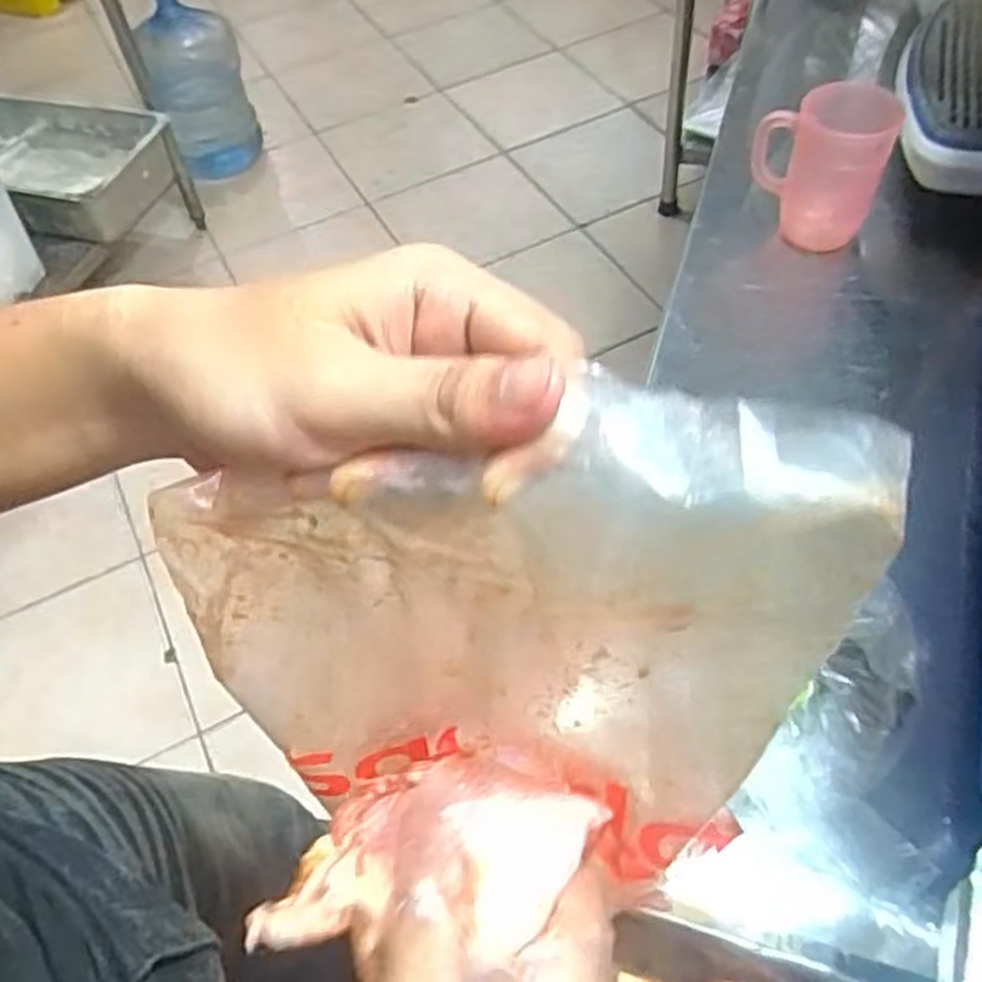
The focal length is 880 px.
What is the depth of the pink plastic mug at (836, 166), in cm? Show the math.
Opposite edges: (826, 83), (826, 252)
True span: about 14.2 cm
Span in the image = 252 - 83 = 169 px
Depth = focal length * true span / span in the image = 880 * 14.2 / 169 = 73.9 cm
